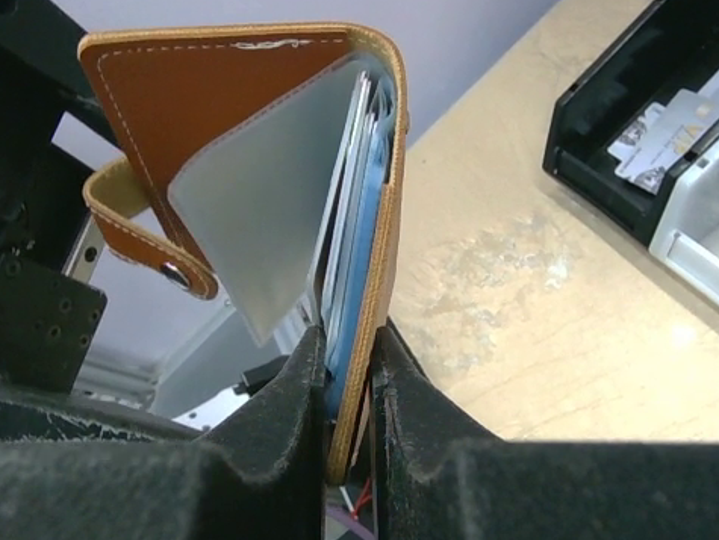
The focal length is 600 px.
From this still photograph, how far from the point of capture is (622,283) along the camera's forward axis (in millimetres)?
466

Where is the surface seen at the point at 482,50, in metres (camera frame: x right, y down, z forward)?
(0.134, -0.239, 0.649)

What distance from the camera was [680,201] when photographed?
1.295 ft

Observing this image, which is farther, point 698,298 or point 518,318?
point 518,318

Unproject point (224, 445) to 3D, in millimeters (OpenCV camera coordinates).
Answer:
(-18, 23, 77)

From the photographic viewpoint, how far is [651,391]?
425mm

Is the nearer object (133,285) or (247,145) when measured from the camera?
(247,145)

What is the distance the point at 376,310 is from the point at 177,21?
1.598 ft

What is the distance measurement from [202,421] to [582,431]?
0.919ft

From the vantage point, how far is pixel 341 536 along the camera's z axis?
0.524 m

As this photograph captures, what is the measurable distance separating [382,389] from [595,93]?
442mm

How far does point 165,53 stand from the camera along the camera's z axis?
0.427ft

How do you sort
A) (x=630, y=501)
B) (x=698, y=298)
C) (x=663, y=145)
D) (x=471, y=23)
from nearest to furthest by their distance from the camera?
(x=630, y=501), (x=698, y=298), (x=663, y=145), (x=471, y=23)

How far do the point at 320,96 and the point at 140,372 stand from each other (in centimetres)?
71.6

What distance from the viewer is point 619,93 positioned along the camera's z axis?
48.2 centimetres

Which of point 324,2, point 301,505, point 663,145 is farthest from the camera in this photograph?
point 324,2

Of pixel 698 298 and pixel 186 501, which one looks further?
pixel 698 298

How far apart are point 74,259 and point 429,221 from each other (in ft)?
1.420

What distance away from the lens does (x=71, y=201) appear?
211 mm

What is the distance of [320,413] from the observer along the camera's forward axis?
0.345 feet

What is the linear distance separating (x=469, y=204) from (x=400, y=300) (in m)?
0.116

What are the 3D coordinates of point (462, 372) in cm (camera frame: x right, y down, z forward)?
(9.0, 9.0, 52.2)

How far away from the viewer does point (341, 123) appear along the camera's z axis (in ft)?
0.456
